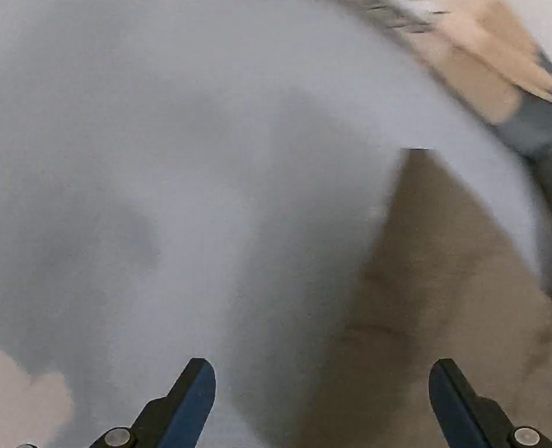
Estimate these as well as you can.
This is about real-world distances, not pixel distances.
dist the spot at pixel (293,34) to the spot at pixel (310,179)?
7.0 inches
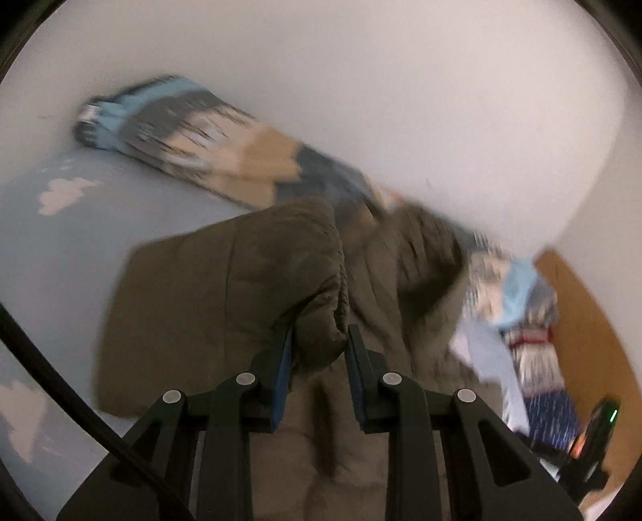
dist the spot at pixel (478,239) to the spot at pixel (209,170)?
31.9 inches
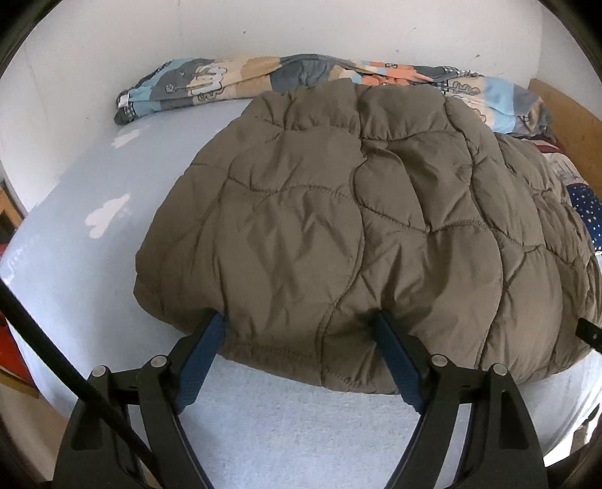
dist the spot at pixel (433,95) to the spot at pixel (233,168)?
8.4 inches
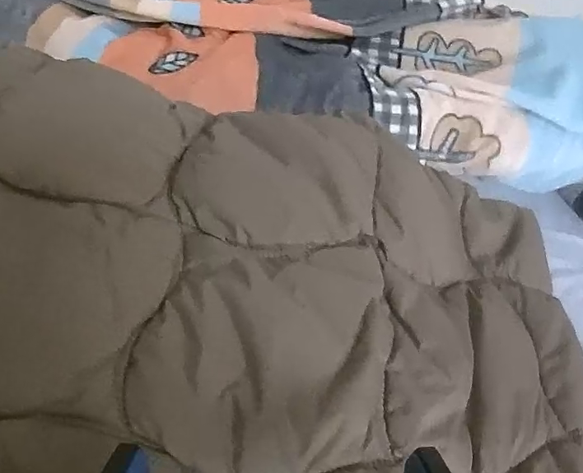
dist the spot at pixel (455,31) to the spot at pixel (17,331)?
24.0 inches
